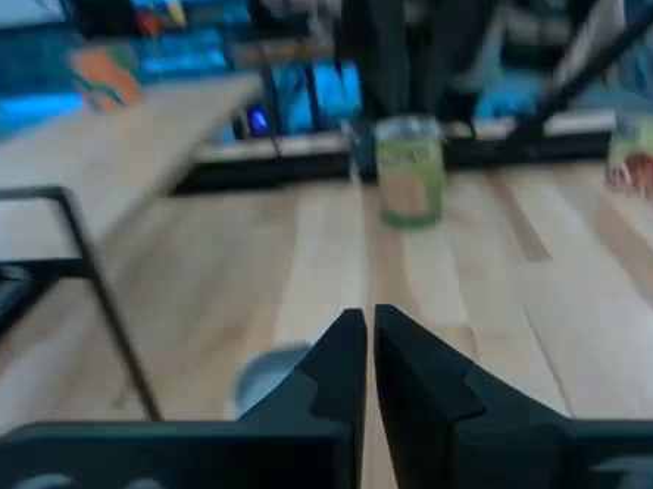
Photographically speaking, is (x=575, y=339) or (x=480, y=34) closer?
(x=480, y=34)

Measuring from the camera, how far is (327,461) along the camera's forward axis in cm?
3.6

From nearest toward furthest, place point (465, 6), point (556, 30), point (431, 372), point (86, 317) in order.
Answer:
point (431, 372) < point (465, 6) < point (556, 30) < point (86, 317)

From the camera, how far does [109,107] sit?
1.597 feet

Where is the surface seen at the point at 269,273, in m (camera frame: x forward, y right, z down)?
(0.457, -0.054, 0.028)

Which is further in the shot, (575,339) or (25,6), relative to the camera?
(25,6)

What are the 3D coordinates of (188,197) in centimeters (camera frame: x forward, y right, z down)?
(63.9, -18.5, -6.3)

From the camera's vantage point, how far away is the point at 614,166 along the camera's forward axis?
525 mm

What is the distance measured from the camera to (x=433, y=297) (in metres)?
0.400

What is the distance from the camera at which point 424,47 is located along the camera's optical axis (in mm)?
233

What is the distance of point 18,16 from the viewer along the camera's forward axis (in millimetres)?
3411

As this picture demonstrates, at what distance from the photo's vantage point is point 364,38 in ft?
0.831

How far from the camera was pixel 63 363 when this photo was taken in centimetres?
37.8

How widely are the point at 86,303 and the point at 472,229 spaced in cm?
38.7

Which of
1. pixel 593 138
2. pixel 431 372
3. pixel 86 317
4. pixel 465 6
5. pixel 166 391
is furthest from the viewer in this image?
pixel 593 138

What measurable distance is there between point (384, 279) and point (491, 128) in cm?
36.3

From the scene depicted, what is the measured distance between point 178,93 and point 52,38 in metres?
3.698

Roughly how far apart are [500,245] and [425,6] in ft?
0.907

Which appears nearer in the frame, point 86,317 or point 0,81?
point 86,317

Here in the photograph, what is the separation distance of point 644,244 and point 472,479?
469 millimetres

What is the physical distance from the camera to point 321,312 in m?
0.400

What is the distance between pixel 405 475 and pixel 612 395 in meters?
0.279

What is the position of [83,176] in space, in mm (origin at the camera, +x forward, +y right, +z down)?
(312, -161, -45)
